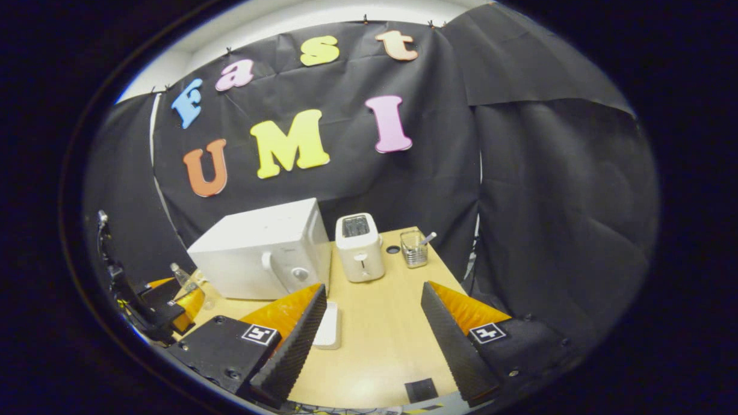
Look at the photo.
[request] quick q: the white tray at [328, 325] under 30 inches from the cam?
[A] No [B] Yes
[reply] B
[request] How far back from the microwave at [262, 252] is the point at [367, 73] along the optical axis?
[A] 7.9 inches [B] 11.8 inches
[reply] B
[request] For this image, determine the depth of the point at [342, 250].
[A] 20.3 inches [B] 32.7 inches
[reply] A
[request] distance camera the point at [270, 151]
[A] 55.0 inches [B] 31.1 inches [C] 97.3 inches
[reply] B
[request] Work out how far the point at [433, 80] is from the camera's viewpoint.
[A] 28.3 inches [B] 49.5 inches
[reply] A
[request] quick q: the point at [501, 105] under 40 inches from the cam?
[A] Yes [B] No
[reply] A
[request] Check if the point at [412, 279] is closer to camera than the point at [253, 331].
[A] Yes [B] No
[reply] B
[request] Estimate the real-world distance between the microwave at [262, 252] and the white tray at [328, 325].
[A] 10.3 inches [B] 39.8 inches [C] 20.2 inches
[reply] A
